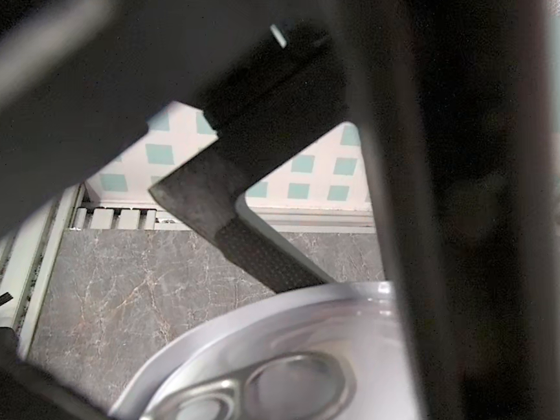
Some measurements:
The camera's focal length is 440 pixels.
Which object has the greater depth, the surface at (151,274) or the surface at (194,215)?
The surface at (151,274)
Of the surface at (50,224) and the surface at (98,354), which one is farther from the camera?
The surface at (50,224)
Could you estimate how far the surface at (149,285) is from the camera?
~50.7 centimetres
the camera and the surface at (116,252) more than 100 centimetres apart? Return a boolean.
False
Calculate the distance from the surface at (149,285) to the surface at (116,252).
~5.9 centimetres
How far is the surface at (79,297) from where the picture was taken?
~49.3 centimetres
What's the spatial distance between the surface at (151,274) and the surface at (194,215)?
~43.3 centimetres
